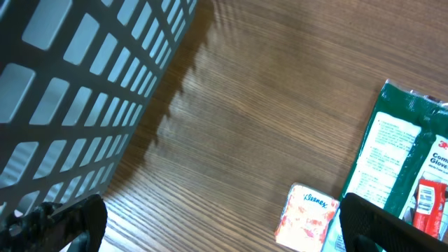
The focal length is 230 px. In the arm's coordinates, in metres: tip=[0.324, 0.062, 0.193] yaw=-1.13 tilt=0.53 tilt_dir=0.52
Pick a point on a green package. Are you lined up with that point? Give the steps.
Green package: pixel (407, 130)
Where the gripper would land: (231, 164)
Offset right in the image: about 0.218 m
Offset up in the image: about 0.045 m
Image right, in the arm's axes = (cos(yaw), sin(yaw)) = (cos(-1.13), sin(-1.13)) = (0.427, -0.904)
Image up, in the arm's axes = (-sin(yaw), cos(yaw)) = (0.904, 0.427)
Move = offset right * image right + offset up * image up = 0.218 * (0.427, -0.904) + 0.045 * (0.904, 0.427) = (0.134, -0.178) m
Target = tip + move = (0.324, 0.062) + (0.134, -0.178) = (0.458, -0.116) m
Length of the move = sqrt(0.134^2 + (-0.178)^2) = 0.223 m
Lined up (within 0.02 m)? 0.223 >= 0.02, so no
